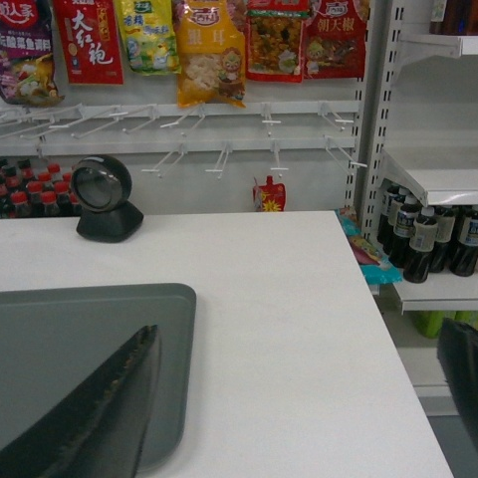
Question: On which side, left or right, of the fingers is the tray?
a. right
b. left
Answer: b

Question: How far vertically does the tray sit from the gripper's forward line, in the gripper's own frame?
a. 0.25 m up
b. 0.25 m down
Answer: b

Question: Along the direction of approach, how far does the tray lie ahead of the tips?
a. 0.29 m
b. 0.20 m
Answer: b

